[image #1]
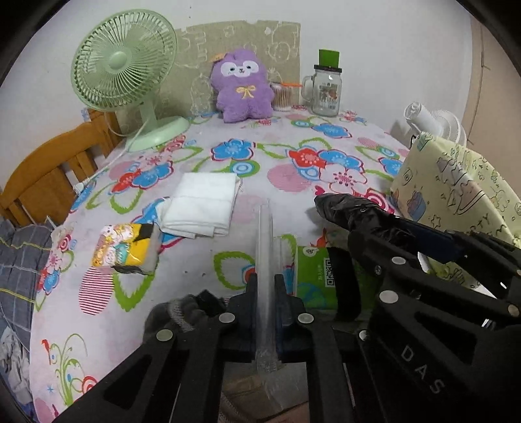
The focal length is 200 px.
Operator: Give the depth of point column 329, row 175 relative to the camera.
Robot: Roughly 0.258m.
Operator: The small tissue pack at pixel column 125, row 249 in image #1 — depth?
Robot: About 0.153m.
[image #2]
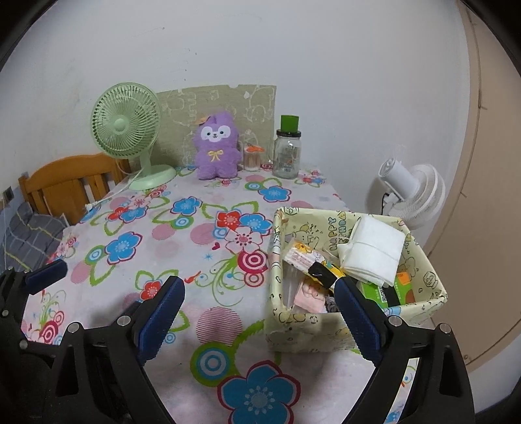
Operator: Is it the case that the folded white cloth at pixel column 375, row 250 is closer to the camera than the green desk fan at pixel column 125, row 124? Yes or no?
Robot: yes
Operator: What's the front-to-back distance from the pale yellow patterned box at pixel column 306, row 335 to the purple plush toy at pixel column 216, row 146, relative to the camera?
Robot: About 0.397m.
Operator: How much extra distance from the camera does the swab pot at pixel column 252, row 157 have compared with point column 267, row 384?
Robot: I'd say 0.446m.
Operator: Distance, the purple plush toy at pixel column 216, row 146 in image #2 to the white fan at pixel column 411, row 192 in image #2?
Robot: About 0.696m.
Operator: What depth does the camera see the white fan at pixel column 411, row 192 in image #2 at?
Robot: It's roughly 0.582m from the lens.
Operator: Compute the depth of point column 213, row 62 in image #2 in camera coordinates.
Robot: 0.486m.
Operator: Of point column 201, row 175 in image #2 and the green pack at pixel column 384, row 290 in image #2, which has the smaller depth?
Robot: I'd say the green pack at pixel column 384, row 290 in image #2.
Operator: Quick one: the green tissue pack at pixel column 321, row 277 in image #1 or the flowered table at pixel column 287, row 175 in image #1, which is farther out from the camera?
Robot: It's the flowered table.
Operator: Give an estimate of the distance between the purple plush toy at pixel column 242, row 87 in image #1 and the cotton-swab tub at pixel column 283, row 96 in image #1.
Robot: They're about 0.125m apart.
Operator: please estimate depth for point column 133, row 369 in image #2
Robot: Looks like 0.043m.
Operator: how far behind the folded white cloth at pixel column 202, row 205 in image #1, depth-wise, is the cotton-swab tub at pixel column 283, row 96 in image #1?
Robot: By about 0.254m.
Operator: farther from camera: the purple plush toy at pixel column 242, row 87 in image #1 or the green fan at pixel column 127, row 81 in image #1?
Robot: I think the purple plush toy.
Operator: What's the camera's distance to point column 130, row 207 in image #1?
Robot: Around 0.229m.
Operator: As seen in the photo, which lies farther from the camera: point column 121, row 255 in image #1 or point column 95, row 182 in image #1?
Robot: That's point column 95, row 182 in image #1.
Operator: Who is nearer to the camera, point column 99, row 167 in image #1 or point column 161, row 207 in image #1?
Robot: Point column 161, row 207 in image #1.
